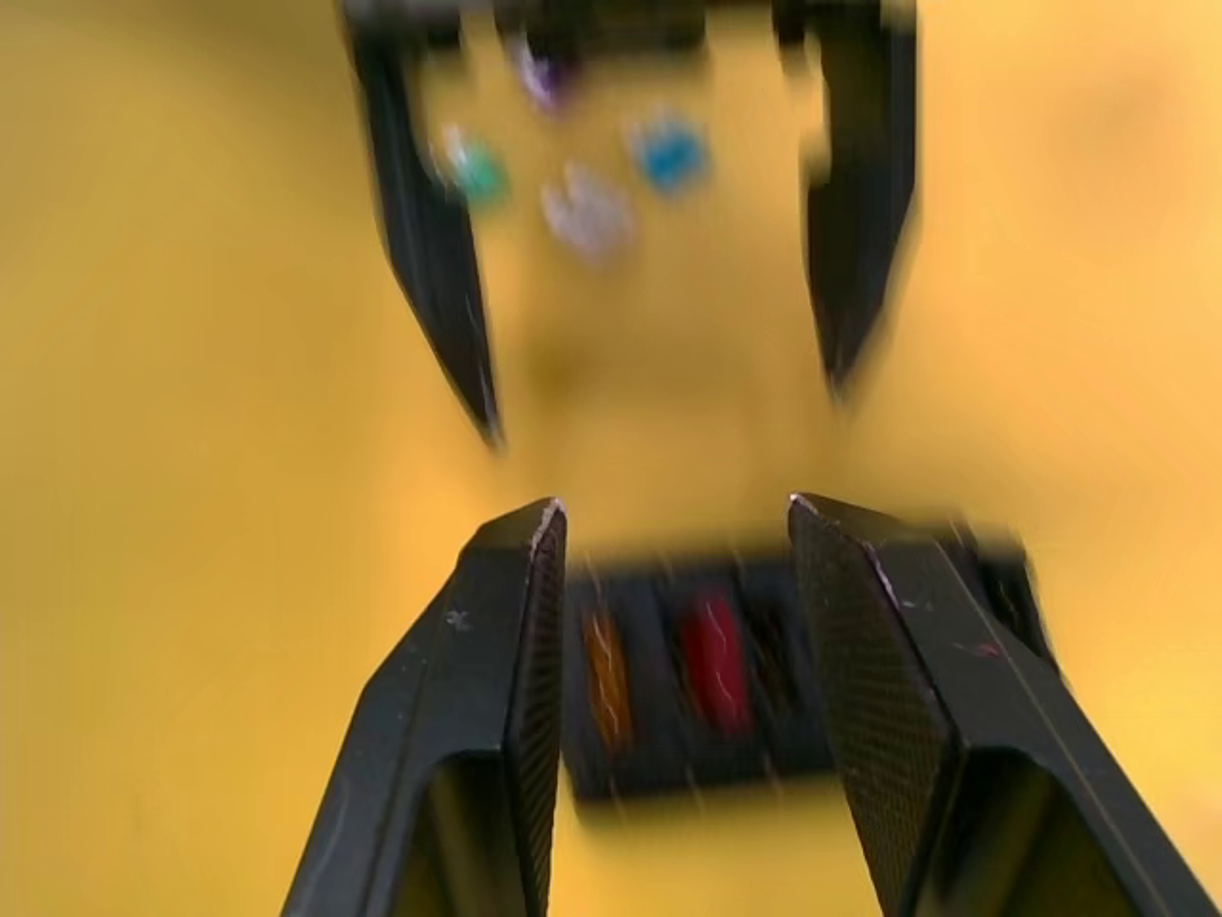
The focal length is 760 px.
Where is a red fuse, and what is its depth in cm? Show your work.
Pixel: (711, 629)
Edge pixels: (704, 597), (725, 731)
Apparent size = √((725 - 704)² + (731 - 597)²) = 136 px
Real size ≈ 2.5 cm
Distance = focal length × real size / apparent size = 760 × 2.5 / 136 = 14.0 cm
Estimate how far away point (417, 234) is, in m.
0.14
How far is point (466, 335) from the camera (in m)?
0.14
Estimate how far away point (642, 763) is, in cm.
13.5
